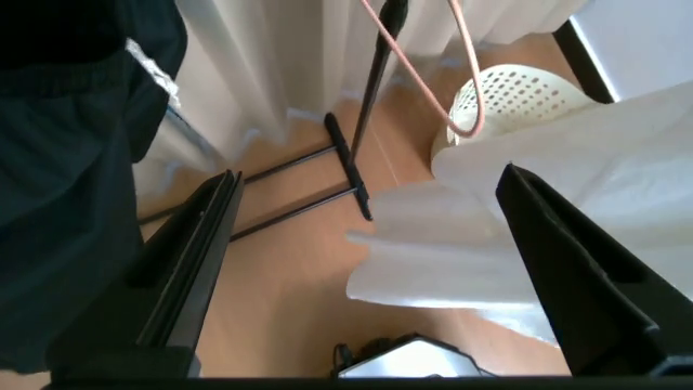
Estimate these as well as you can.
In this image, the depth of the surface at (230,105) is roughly 97.9 centimetres.
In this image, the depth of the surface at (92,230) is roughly 40.0 centimetres.
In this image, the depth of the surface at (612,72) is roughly 122.6 centimetres.
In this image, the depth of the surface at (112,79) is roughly 31.9 centimetres.
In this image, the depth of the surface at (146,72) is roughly 44.2 centimetres.
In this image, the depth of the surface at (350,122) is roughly 128.0 centimetres.
